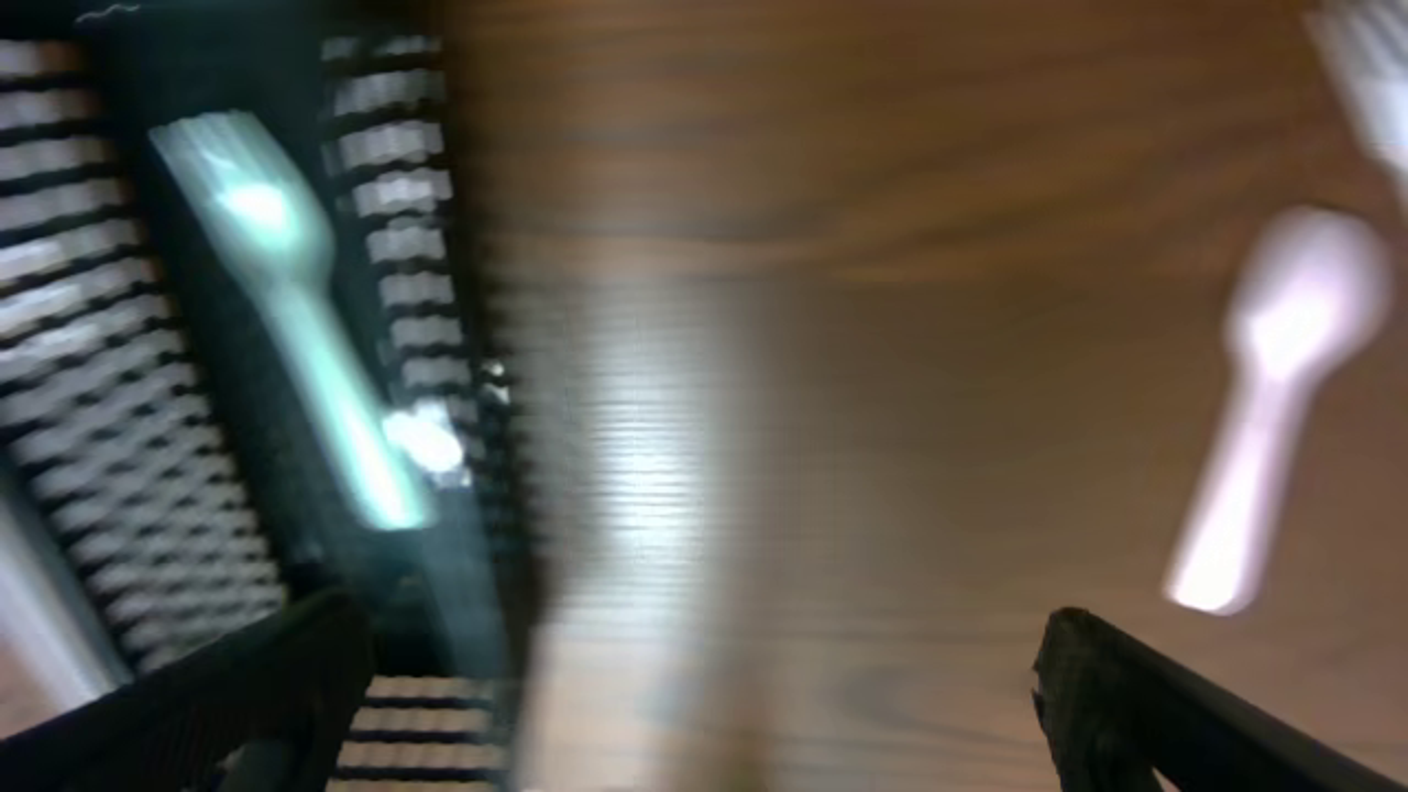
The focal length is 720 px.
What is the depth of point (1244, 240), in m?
0.226
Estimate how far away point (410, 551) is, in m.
0.294
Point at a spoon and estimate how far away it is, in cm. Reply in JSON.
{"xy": [1312, 298], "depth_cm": 23.3}
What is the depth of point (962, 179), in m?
0.222
